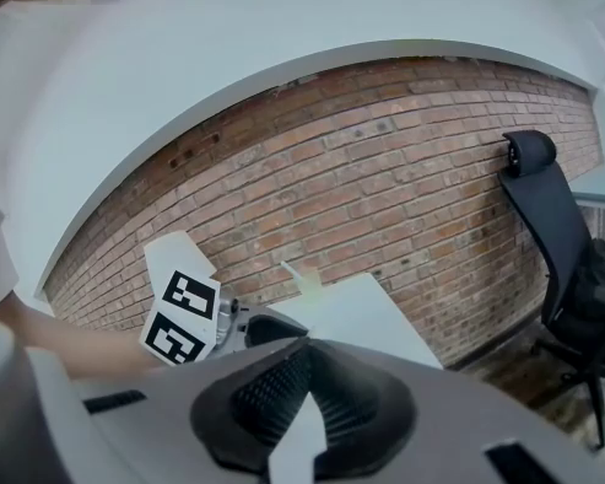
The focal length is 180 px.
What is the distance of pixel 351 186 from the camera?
0.555 m

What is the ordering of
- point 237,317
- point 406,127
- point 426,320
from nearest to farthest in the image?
point 237,317, point 406,127, point 426,320

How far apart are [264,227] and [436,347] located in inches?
34.77

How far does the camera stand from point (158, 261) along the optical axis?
0.475 m

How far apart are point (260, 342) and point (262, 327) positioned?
0.071 feet

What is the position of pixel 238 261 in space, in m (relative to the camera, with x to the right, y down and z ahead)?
(-0.224, 0.065, 0.635)

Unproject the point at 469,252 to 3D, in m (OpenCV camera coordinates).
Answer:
(0.630, 0.033, 0.546)

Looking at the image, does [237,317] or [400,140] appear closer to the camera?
[237,317]

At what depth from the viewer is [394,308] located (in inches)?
14.47

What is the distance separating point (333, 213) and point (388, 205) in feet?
0.596

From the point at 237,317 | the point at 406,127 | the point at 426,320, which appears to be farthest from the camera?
the point at 426,320

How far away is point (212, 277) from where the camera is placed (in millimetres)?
655

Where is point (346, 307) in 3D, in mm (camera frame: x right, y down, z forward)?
(115, 173, 460)

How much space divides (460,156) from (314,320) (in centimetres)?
73.5

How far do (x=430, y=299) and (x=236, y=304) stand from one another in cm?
69.7

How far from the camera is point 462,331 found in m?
0.608

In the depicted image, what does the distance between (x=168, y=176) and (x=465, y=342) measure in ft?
4.778

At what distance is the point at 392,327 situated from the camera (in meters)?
0.321

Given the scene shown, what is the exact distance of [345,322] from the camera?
15.94 inches

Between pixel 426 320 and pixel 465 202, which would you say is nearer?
pixel 465 202

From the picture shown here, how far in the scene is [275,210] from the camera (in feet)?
1.947

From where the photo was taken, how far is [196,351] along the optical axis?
5.58 inches
